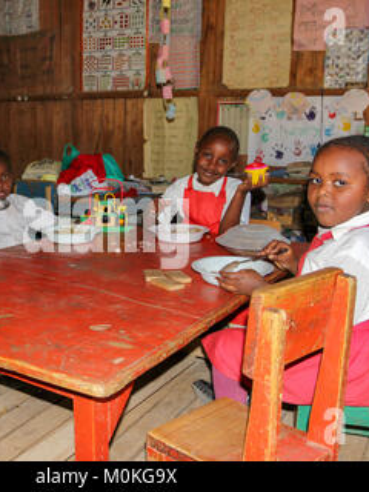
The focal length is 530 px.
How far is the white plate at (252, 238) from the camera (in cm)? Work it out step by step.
Endpoints: (215, 241), (283, 235)
Physical size: about 31.0 cm
Size in the image = sqrt((283 - 215)^2 + (241 - 235)^2) = 68 px
Depth = focal length * physical size / size in the image = 530 * 31.0 / 68 = 241.6 cm
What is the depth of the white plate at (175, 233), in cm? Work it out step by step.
Endpoints: (150, 231), (208, 231)
Physical size: about 28.4 cm
Size in the image = 208 - 150 = 58 px
Depth = focal length * physical size / size in the image = 530 * 28.4 / 58 = 259.5 cm
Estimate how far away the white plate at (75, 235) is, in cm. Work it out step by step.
Endpoints: (43, 233), (99, 233)
Physical size: about 26.7 cm
Size in the image = 99 - 43 = 56 px
Depth = focal length * physical size / size in the image = 530 * 26.7 / 56 = 252.7 cm
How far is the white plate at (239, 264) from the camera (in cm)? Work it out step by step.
Endpoints: (197, 273), (271, 263)
Physical size: about 28.2 cm
Size in the image = sqrt((271 - 197)^2 + (273 - 263)^2) = 75 px
Depth = focal length * physical size / size in the image = 530 * 28.2 / 75 = 199.3 cm
